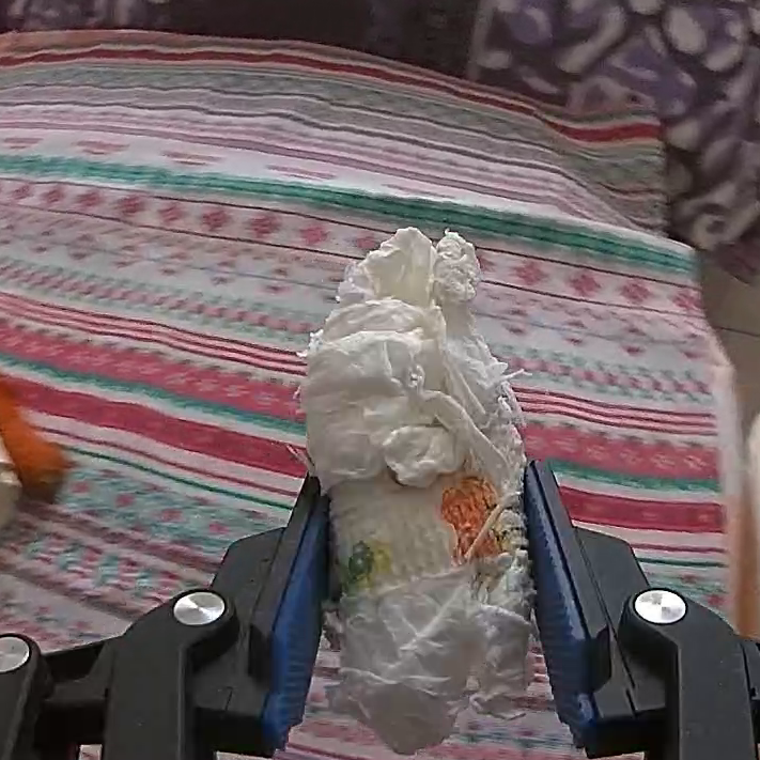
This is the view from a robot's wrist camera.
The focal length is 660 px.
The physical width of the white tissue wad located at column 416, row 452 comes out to 1.3 in.
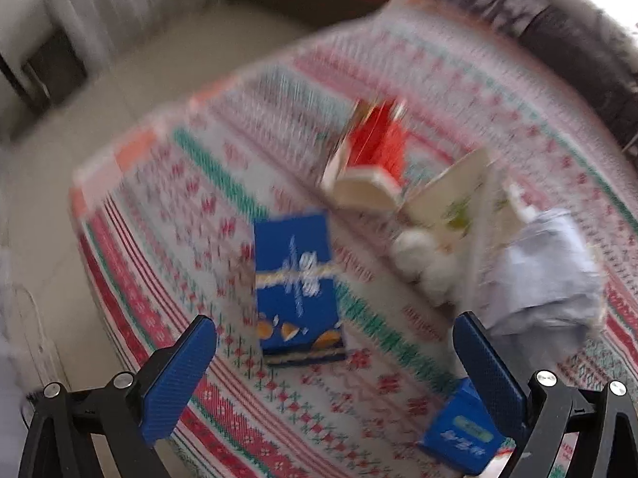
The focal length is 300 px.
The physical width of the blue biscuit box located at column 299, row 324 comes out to 2.1 in.
